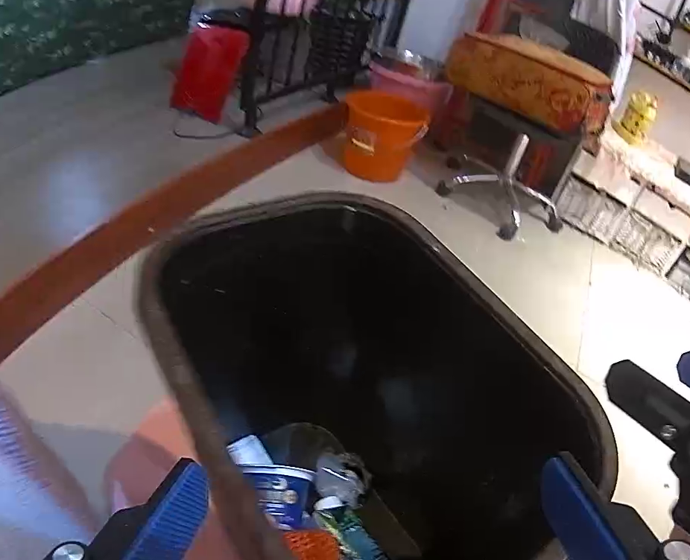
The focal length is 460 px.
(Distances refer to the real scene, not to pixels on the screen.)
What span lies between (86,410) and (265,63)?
114.4 cm

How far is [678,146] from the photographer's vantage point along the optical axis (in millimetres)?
1494

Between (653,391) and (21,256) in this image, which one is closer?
(653,391)

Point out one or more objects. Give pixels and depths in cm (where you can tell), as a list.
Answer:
- blue-and-white paper cup [278,488]: 40.3 cm
- black bin [583,424]: 23.4 cm
- orange foam net [310,555]
- green carton [366,550]: 38.0 cm

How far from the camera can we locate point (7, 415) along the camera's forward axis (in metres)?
0.13

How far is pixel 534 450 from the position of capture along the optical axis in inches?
10.71

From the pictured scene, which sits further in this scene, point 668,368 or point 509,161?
point 509,161

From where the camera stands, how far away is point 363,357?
16.47 inches

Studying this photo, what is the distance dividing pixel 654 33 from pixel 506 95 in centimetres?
86.0

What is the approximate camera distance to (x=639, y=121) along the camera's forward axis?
55.99 inches

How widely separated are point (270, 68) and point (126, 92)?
0.70 meters

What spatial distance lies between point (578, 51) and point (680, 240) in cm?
81.8

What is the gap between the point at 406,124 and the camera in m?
1.45

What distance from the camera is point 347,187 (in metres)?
1.54

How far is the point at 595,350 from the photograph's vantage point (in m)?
1.17

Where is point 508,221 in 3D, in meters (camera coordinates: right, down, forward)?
(0.590, -0.223, 1.592)

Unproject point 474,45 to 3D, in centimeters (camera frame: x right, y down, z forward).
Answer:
(39.1, -75.8, 128.6)

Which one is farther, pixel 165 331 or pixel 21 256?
pixel 21 256
